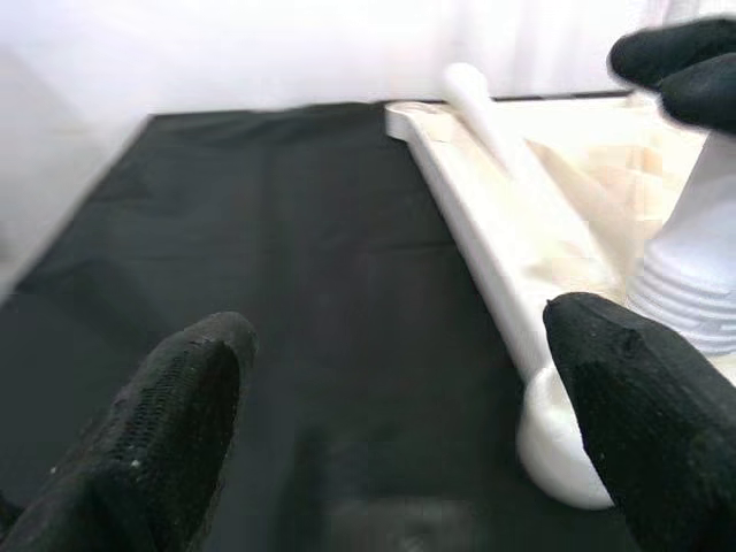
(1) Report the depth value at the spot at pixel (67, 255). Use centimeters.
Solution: 32.5
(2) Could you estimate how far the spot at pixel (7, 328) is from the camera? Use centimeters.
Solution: 26.4
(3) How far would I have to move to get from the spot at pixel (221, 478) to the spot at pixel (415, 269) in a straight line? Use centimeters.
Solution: 23.9
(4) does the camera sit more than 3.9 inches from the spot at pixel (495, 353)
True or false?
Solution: True
